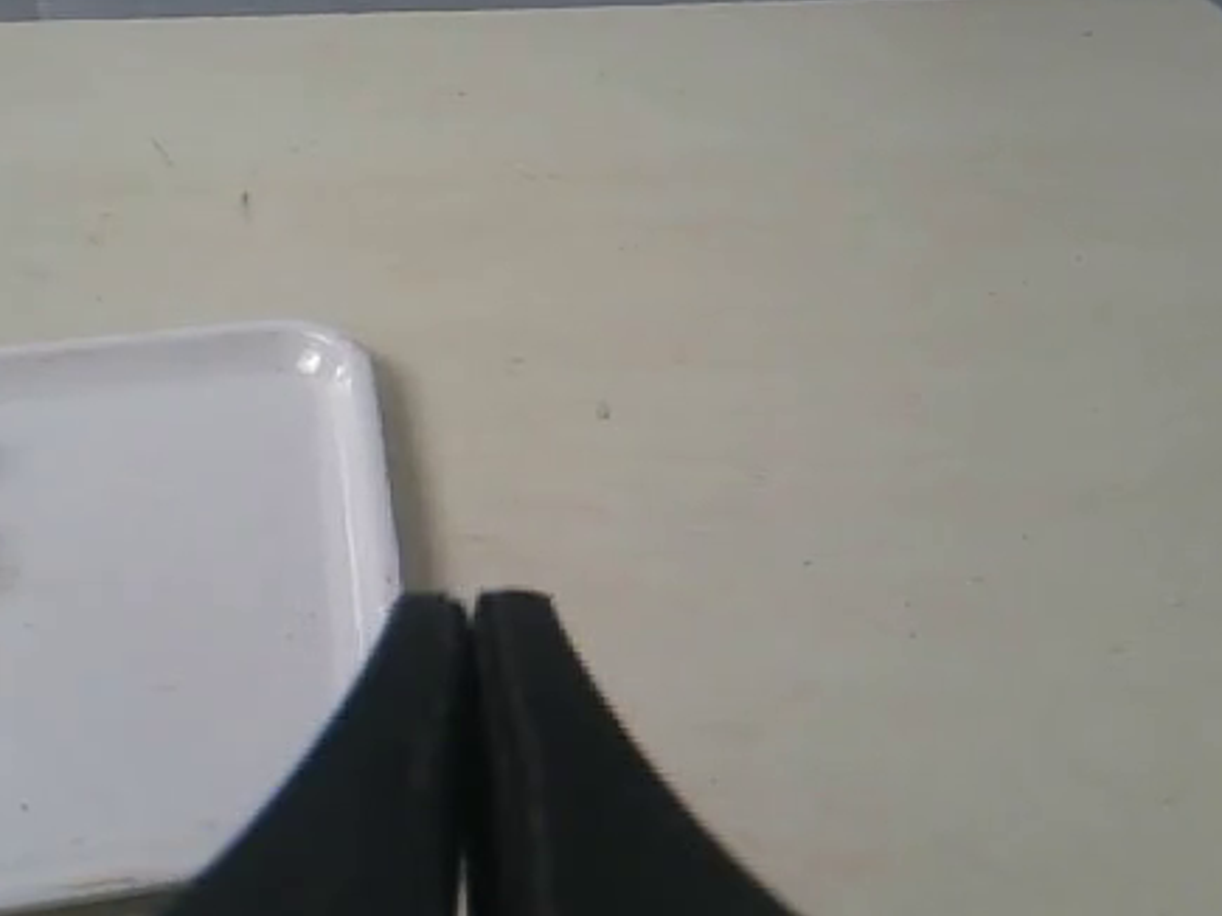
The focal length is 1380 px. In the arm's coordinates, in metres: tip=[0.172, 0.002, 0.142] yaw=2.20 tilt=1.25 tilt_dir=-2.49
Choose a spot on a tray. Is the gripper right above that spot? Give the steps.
Tray: at (150, 580)
Spot straight below the gripper: below the image
Offset right in the image: about -0.090 m
Offset up in the image: about 0.163 m
Image right, in the arm's axes = (cos(yaw), sin(yaw)) = (cos(2.20), sin(2.20)) = (-0.589, 0.808)
Image up, in the arm's axes = (-sin(yaw), cos(yaw)) = (-0.808, -0.589)
Move = offset right * image right + offset up * image up = -0.090 * (-0.589, 0.808) + 0.163 * (-0.808, -0.589) = (-0.079, -0.169) m
Target = tip + move = (0.172, 0.002) + (-0.079, -0.169) = (0.093, -0.167) m
Length of the move = sqrt((-0.079)^2 + (-0.169)^2) = 0.187 m
Lined up (within 0.02 m)? 0.187 >= 0.02, so no
